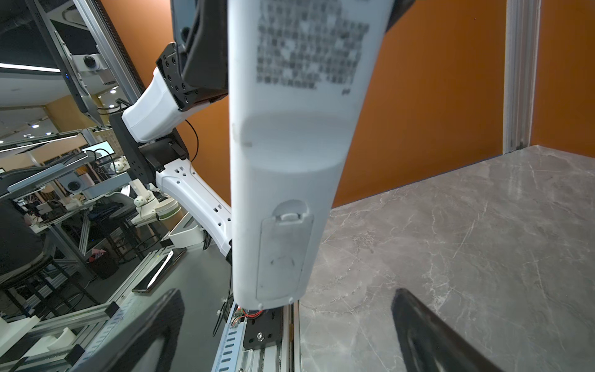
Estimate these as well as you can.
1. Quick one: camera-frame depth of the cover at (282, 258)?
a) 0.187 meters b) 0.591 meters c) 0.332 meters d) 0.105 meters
d) 0.105 meters
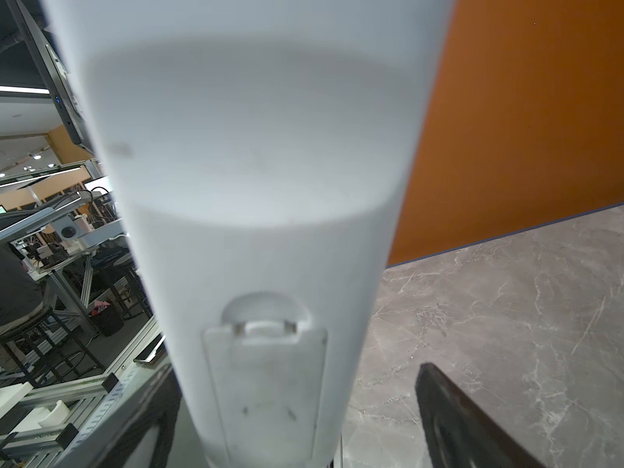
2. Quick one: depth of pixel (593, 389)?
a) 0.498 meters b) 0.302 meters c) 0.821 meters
b) 0.302 meters
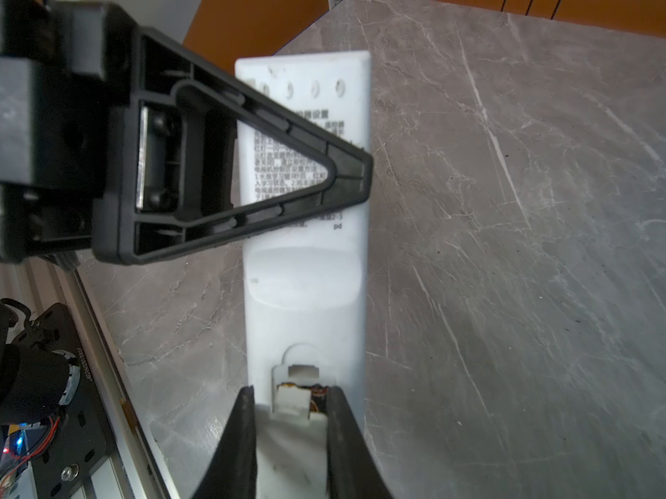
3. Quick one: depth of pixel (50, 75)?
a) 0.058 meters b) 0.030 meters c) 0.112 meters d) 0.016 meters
a) 0.058 meters
